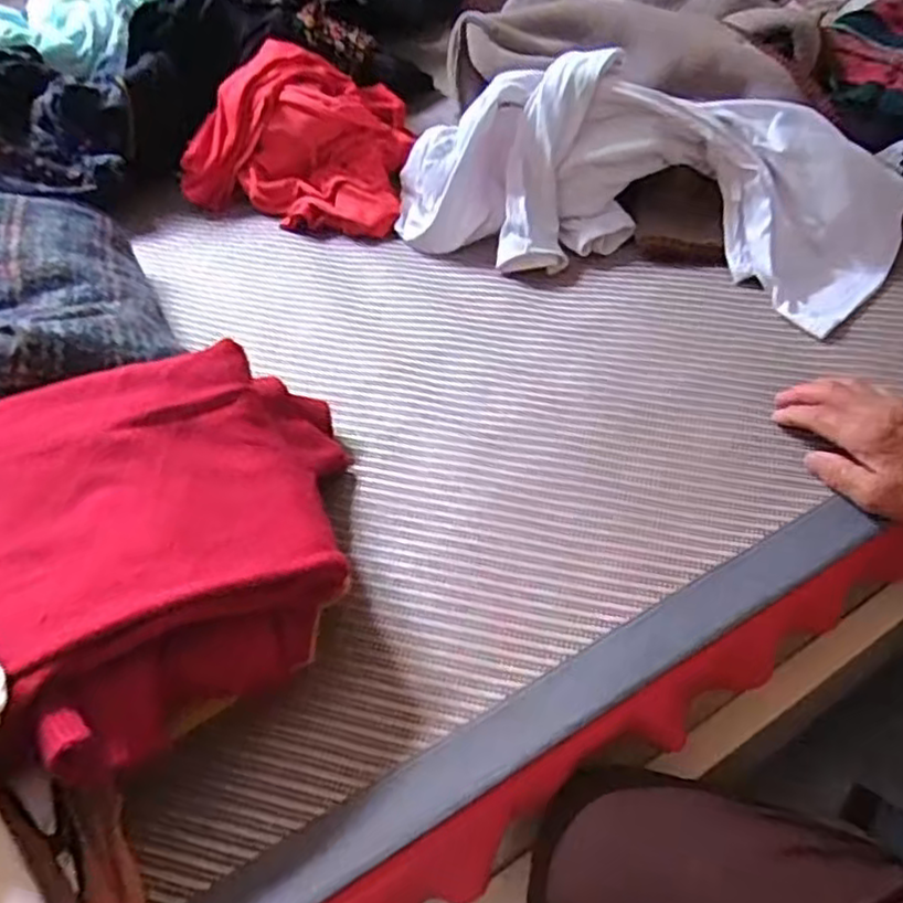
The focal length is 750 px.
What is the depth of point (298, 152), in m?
0.785
